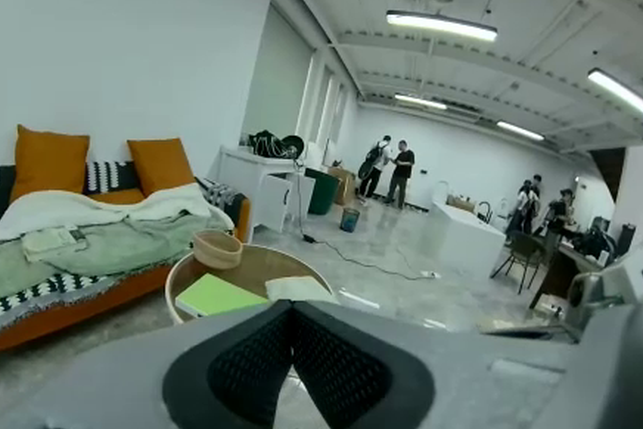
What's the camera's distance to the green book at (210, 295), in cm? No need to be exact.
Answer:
It's 62cm away.
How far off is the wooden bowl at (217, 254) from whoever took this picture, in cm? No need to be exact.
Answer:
78cm.
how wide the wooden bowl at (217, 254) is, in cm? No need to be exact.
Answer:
That'd be about 19cm.
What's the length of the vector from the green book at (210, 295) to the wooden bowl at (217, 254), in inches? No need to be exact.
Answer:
Looks like 7in.
